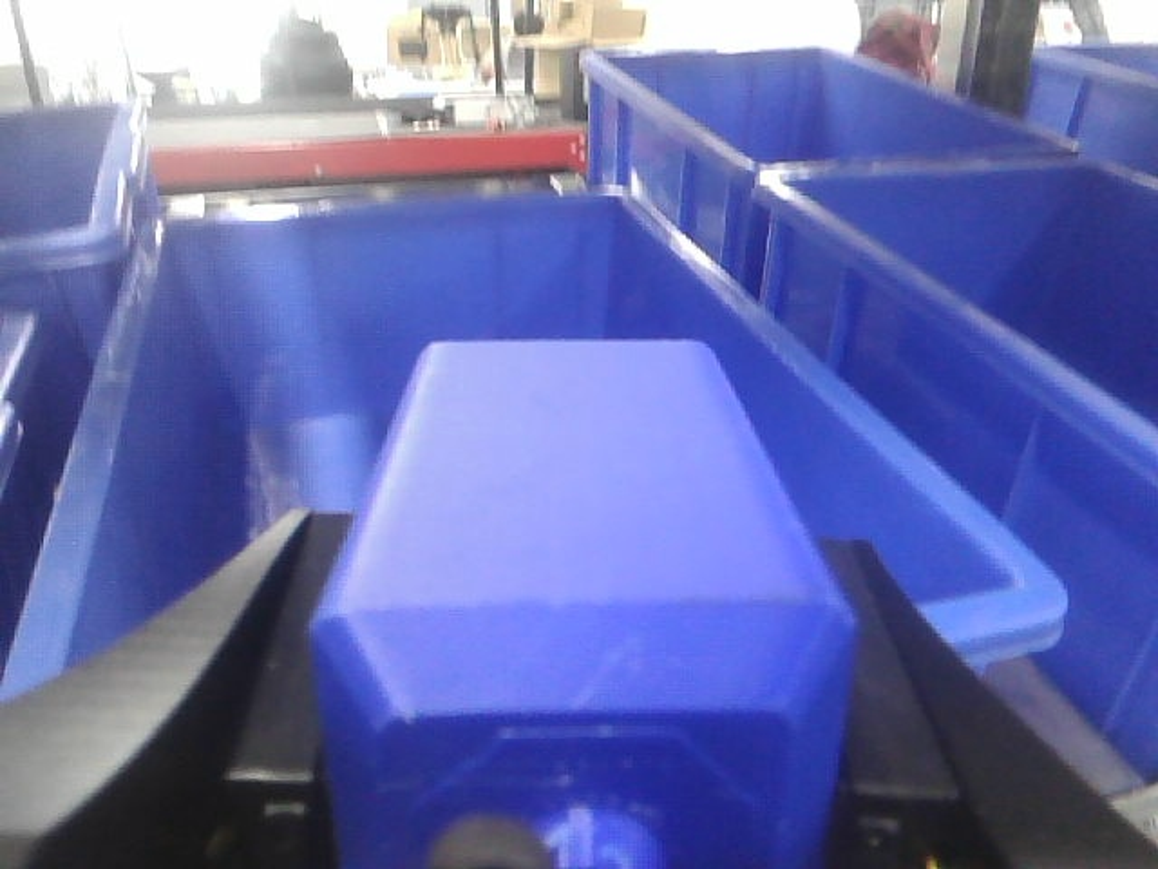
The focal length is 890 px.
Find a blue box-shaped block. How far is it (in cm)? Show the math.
Position in the image: (585, 611)
Opposite edges: (321, 605), (844, 605)
Apparent span = 844 - 321 = 523 px
Physical span ~ 4.3 cm
Depth = focal length * physical span / apparent span = 890 * 4.3 / 523 = 7.3 cm
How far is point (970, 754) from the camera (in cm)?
7.5
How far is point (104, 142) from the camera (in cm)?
78.9
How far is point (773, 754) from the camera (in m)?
0.066
